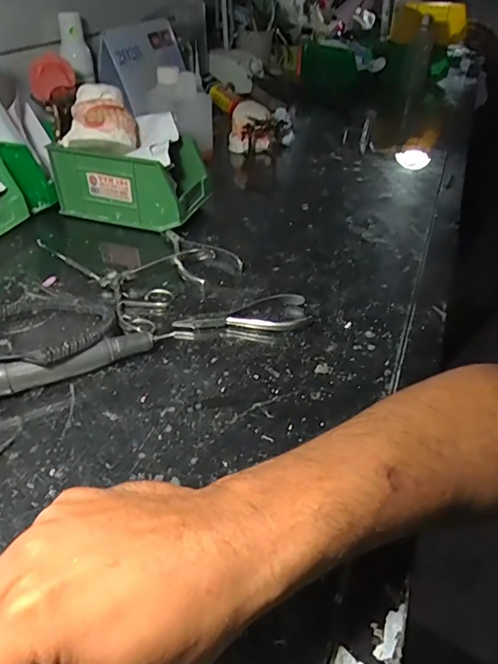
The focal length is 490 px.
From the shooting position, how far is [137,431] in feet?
1.157

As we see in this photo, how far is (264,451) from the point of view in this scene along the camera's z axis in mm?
338

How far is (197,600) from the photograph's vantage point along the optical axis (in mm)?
172

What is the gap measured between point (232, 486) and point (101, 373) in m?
0.215

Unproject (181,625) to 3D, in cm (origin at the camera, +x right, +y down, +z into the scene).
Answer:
(-2.3, 10.0, 16.6)

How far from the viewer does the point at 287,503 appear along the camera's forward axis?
0.681 ft

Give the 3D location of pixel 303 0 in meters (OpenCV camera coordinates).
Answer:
(0.229, -1.395, 2.045)

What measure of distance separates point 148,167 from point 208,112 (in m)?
0.275

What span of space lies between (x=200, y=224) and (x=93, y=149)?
15.8 cm

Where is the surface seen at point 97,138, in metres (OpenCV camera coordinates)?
(-0.172, -0.219, 0.552)

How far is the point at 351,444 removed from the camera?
24.1cm

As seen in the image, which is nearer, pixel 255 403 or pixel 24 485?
pixel 24 485

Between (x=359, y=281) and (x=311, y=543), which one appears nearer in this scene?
(x=311, y=543)

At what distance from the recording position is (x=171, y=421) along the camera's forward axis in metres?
0.360

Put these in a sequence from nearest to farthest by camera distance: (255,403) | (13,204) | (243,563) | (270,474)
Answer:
(243,563) < (270,474) < (255,403) < (13,204)

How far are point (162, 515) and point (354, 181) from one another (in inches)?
26.25

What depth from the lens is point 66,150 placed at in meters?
0.576

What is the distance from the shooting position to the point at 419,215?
650mm

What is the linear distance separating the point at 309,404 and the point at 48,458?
191 mm

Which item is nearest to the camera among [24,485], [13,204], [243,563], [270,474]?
[243,563]

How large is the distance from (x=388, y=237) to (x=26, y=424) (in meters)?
0.453

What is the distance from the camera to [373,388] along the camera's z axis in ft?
1.280

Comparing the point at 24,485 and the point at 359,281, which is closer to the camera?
the point at 24,485
